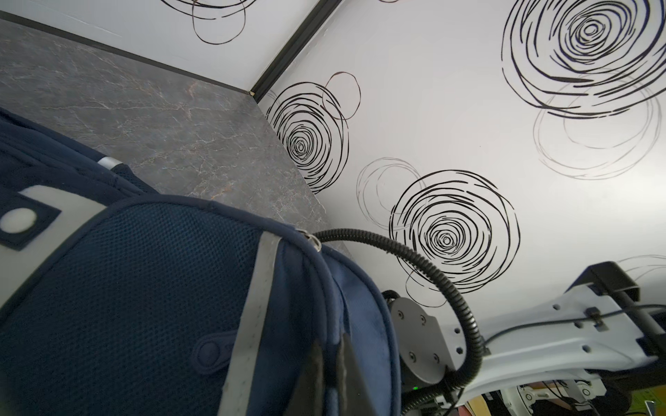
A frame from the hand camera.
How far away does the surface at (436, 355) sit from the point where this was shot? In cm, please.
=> 18.1 cm.
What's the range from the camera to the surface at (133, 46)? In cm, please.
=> 44.5 cm.
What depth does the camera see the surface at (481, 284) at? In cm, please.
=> 63.3 cm.
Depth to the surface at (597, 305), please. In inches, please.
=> 8.9 in.
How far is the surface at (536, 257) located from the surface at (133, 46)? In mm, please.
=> 979 mm.
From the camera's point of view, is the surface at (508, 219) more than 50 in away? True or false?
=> False.
